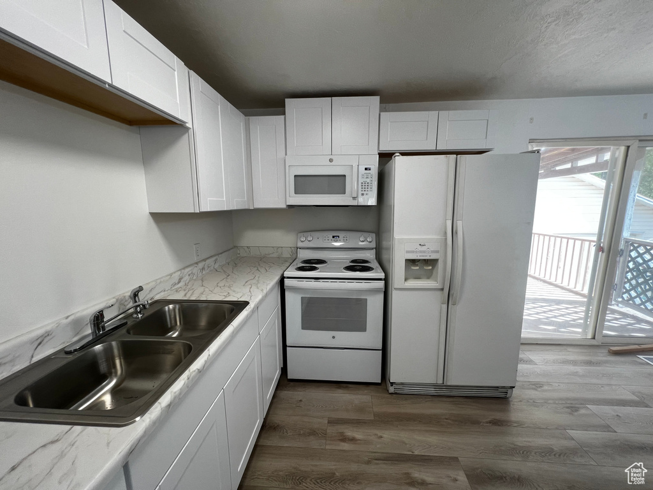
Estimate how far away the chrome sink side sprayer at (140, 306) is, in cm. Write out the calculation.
Edge pixels: (136, 287), (141, 317)
True size ≈ 15.2 cm
Size in pixels = √((141 − 136)² + (317 − 287)²) = 30 px
Focal length ≈ 250 px
Distance from the camera = focal length × true size ÷ size in pixels = 250 × 15.2 ÷ 30 = 126.7 cm
